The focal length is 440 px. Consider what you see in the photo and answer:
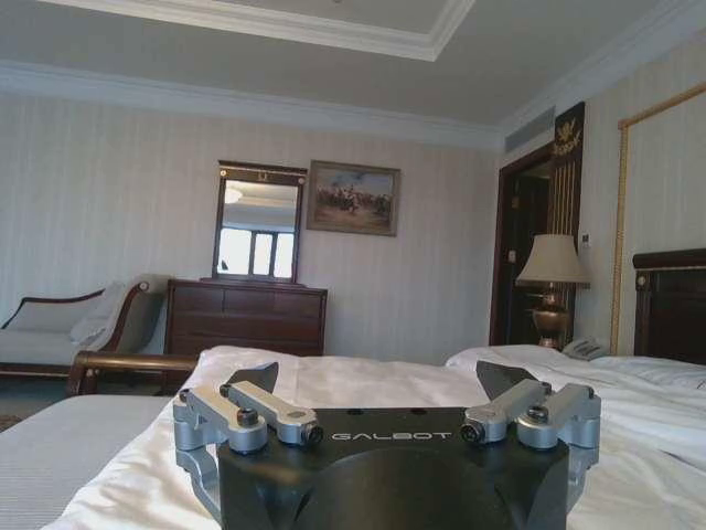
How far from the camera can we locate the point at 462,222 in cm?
398.9

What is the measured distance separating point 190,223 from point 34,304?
1.309m

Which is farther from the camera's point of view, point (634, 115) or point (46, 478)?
point (634, 115)

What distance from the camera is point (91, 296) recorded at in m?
3.393

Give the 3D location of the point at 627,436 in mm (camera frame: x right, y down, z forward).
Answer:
(620, 377, 984)

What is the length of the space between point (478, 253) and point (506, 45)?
5.891 ft

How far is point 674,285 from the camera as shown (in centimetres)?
206.8

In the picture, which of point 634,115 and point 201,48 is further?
point 201,48

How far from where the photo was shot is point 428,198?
3.945 m

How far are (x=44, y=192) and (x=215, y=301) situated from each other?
1.706 m

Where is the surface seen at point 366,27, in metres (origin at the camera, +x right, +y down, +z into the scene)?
(0.075, -1.601, 2.830)

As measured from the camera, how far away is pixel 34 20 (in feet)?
9.026

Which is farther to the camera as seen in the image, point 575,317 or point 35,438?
point 575,317

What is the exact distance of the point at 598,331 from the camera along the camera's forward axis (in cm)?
258.4

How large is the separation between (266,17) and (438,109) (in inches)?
65.13

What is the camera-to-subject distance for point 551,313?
2.665 m

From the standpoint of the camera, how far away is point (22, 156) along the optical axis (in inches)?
134.39

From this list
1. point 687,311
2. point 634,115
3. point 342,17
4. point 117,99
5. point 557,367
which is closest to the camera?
point 557,367

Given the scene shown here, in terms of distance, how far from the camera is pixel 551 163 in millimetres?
3461

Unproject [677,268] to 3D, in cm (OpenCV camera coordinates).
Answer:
(152.2, -1.3, 203.5)

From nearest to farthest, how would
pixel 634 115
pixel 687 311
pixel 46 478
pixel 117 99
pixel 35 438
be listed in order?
pixel 46 478
pixel 35 438
pixel 687 311
pixel 634 115
pixel 117 99

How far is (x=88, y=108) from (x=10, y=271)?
4.691 feet

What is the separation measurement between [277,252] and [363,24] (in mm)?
1834
